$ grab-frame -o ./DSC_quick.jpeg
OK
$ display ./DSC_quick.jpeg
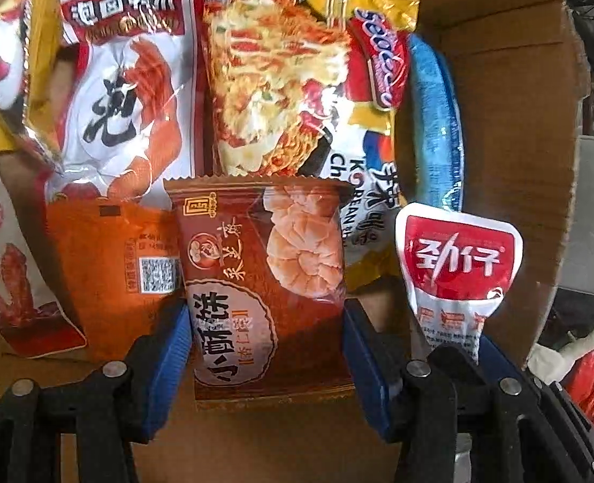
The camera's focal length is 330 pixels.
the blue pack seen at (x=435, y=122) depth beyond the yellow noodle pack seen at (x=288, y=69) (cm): 4.6
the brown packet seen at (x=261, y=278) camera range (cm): 10.7
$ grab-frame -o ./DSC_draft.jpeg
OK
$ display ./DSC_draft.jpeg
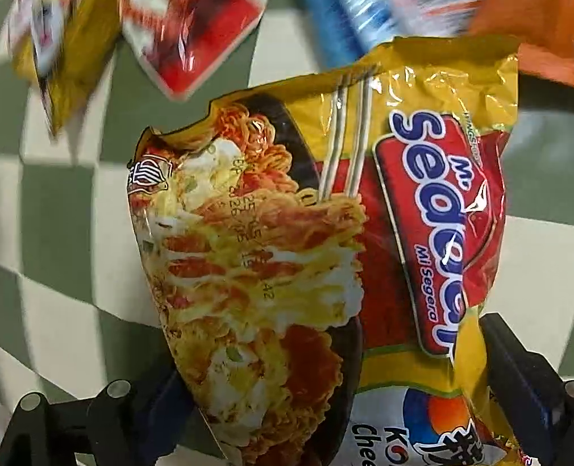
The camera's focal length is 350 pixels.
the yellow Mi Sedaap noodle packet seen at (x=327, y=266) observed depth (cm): 8.2
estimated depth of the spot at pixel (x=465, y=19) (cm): 11.0
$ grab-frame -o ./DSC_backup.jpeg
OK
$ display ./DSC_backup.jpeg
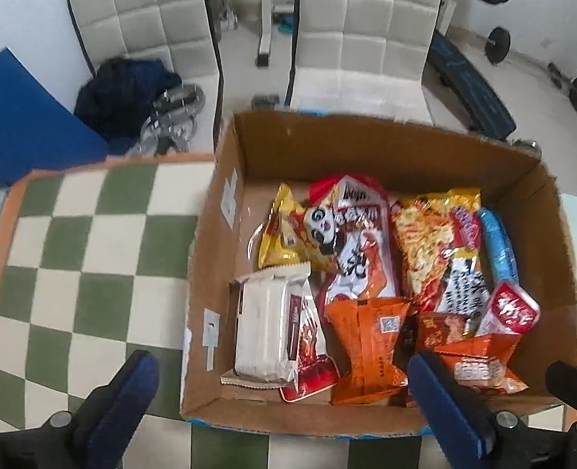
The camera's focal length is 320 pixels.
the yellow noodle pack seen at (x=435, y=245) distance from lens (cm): 29.2
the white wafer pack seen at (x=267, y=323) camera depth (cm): 26.3
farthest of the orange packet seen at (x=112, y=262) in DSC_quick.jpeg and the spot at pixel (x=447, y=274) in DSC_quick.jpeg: spot at pixel (x=447, y=274) in DSC_quick.jpeg
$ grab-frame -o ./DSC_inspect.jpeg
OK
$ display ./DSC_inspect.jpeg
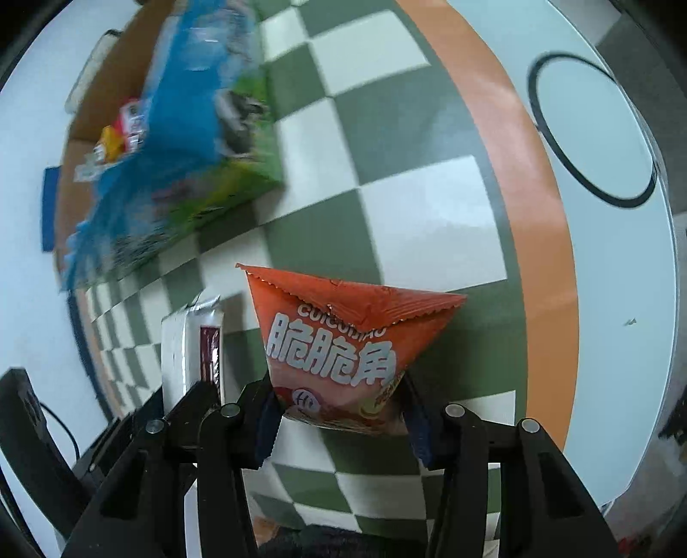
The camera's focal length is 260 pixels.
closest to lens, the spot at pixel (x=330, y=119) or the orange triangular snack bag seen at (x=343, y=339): orange triangular snack bag seen at (x=343, y=339)
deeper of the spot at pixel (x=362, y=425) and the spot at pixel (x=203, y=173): spot at pixel (x=203, y=173)
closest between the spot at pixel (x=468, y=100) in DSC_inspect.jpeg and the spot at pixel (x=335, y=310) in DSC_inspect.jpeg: spot at pixel (x=335, y=310) in DSC_inspect.jpeg
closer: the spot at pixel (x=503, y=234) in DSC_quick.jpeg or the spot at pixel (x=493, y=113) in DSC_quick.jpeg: spot at pixel (x=503, y=234) in DSC_quick.jpeg
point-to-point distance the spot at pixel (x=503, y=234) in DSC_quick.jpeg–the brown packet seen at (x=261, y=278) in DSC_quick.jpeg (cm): 10.9
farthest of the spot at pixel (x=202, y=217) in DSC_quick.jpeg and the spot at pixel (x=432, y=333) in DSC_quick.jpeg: spot at pixel (x=432, y=333) in DSC_quick.jpeg
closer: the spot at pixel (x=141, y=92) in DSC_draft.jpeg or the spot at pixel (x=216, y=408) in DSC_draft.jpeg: spot at pixel (x=216, y=408) in DSC_draft.jpeg
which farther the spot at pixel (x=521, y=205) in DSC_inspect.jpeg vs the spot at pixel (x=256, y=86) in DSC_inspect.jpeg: spot at pixel (x=256, y=86) in DSC_inspect.jpeg
